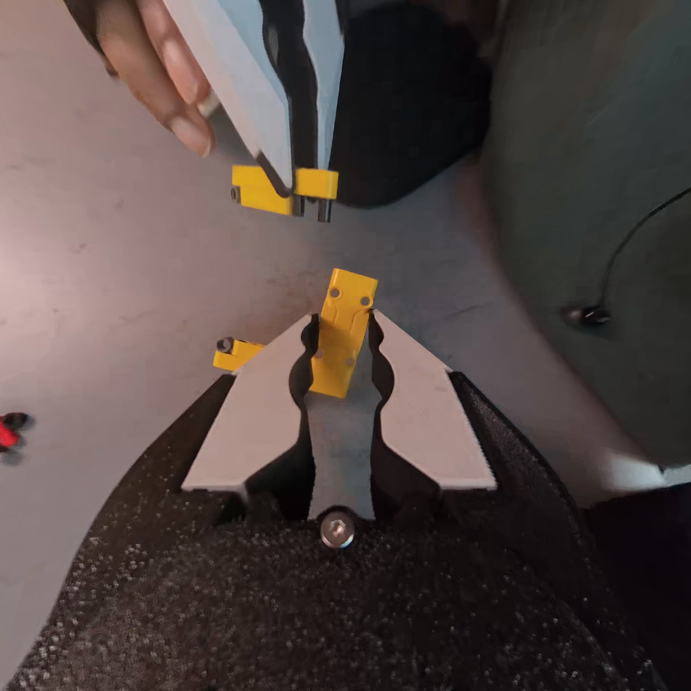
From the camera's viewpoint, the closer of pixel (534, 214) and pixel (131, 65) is pixel (131, 65).
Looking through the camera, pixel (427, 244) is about 209 millimeters away.
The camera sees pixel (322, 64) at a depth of 107 millimeters.
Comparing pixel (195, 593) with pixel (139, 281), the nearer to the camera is pixel (195, 593).
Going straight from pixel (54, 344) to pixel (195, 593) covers 165 millimeters.
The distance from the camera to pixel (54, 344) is 146 millimeters.
